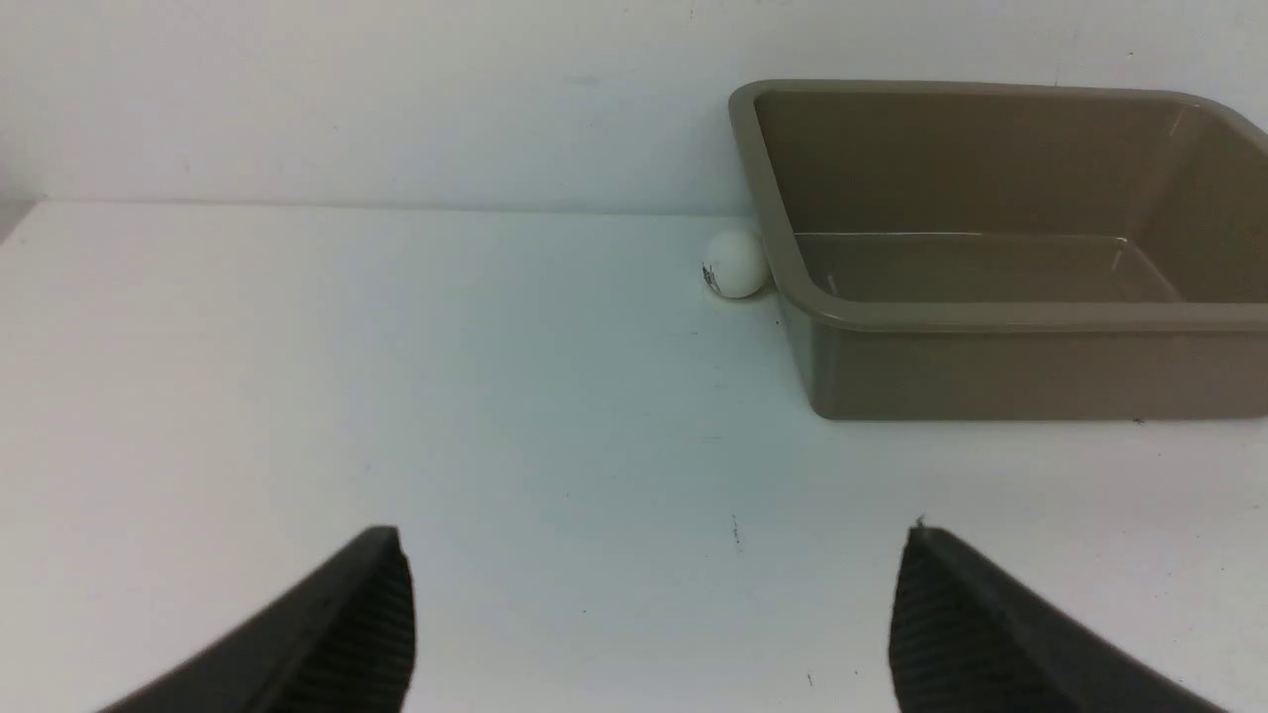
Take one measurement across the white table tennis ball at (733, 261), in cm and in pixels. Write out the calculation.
Physical size ≈ 4.0 cm
Edge pixels: (724, 229), (743, 297)
Size in the image = √((743 - 724)² + (297 - 229)²) = 71 px
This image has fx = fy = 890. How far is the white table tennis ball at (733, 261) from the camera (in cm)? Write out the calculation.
Depth = focal length · physical size / size in the image = 890 · 4.0 / 71 = 50.1 cm
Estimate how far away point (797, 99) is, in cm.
52.5
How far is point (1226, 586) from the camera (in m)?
0.39
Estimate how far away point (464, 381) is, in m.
0.46
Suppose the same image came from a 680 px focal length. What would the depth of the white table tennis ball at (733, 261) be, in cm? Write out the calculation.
Depth = focal length · physical size / size in the image = 680 · 4.0 / 71 = 38.3 cm
